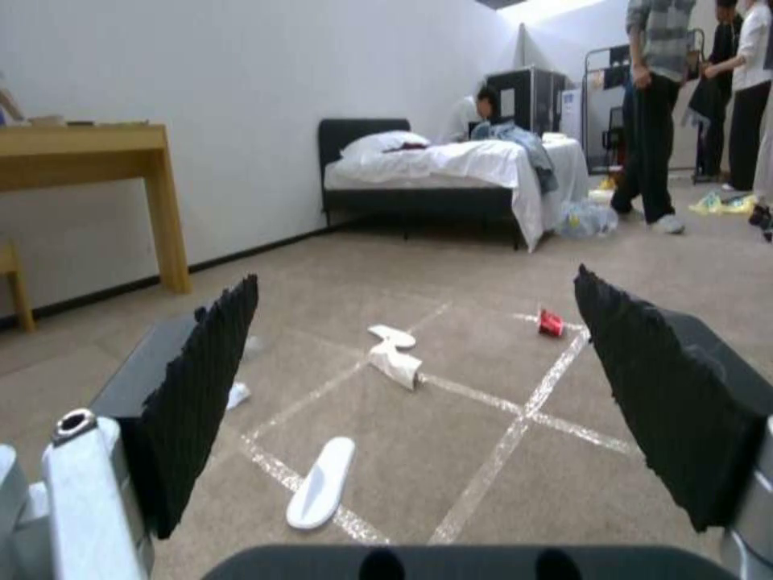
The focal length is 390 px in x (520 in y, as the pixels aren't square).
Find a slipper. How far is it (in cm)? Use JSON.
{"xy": [315, 502], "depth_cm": 87.0}
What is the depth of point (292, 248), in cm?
338.9
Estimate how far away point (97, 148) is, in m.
2.10
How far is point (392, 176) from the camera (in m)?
3.27
